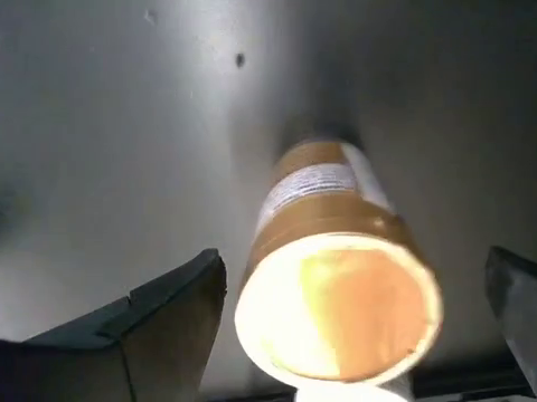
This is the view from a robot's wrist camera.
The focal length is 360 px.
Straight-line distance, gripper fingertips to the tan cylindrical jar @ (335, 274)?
0.4 in
